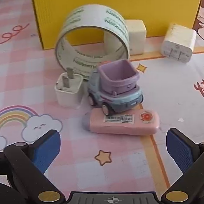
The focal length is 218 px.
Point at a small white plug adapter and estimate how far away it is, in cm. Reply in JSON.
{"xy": [69, 90], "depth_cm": 22.0}
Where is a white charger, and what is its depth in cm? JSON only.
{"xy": [178, 42], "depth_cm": 28.3}
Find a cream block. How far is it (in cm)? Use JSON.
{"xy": [136, 36], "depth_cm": 28.0}
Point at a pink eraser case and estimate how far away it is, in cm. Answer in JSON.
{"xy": [124, 122], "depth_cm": 20.8}
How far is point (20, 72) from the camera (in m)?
0.273
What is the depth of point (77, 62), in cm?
27.5
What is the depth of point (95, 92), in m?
0.220
